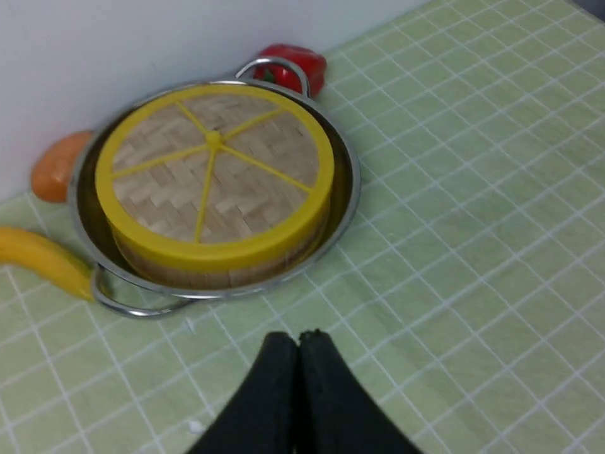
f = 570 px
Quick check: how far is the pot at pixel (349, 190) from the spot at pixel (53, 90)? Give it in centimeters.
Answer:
29.8
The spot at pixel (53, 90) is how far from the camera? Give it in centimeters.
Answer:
54.1
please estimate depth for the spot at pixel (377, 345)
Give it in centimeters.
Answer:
49.8
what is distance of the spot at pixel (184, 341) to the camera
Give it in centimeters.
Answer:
49.4
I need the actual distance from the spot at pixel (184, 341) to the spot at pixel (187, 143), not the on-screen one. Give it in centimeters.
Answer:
17.3
